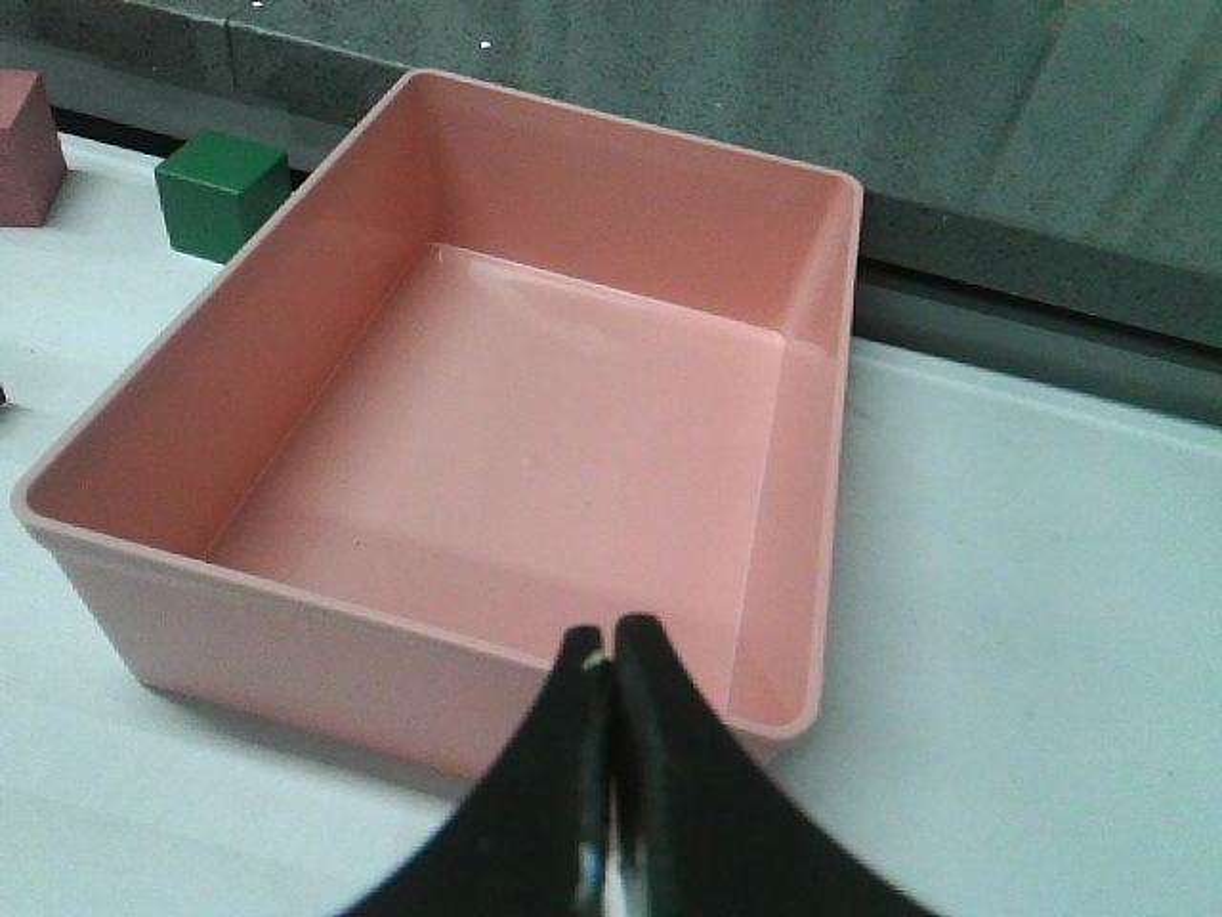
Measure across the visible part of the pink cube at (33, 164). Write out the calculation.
Real size ~ 8.0 cm
Edges: (33, 71), (33, 224)
Size in the image = 224 - 71 = 153 px
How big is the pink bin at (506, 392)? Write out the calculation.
Real size ~ 23.8 cm
Edges: (149, 347), (830, 518)
Size in the image = sqrt((830 - 149)**2 + (518 - 347)**2) = 702 px
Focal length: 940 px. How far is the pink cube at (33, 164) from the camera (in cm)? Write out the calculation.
Depth = focal length * real size / size in the image = 940 * 8.0 / 153 = 49.2 cm
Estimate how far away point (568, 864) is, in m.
0.066
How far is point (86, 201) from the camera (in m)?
0.535
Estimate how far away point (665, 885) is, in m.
0.065
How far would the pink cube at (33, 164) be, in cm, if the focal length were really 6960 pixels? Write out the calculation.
Depth = focal length * real size / size in the image = 6960 * 8.0 / 153 = 363.9 cm
